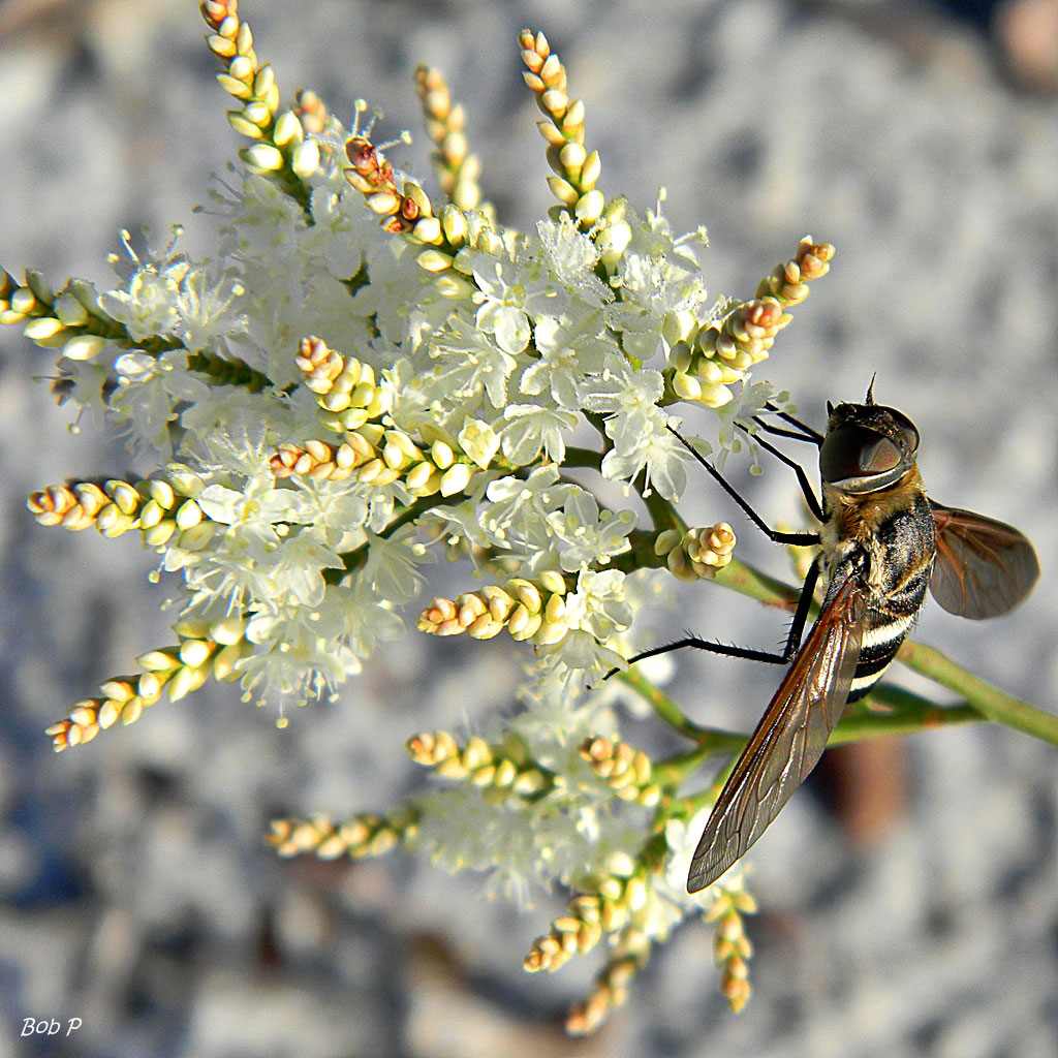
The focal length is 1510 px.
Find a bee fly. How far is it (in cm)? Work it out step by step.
Location: (854, 602)
Edges: (694, 890), (914, 429)
Size in pixels = sqrt((914 - 694)**2 + (890 - 429)**2) = 511 px
Real size ~ 1.6 cm
Depth = focal length * real size / size in pixels = 1510 * 1.6 / 511 = 4.7 cm
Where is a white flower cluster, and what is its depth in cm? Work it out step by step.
Location: (412, 455)
Edges: (216, 4), (705, 906)
Size in pixels = sqrt((705 - 216)**2 + (906 - 4)**2) = 1026 px
Real size ~ 3.1 cm
Depth = focal length * real size / size in pixels = 1510 * 3.1 / 1026 = 4.6 cm
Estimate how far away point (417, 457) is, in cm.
4.4
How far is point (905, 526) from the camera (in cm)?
4.9
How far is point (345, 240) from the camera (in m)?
0.046
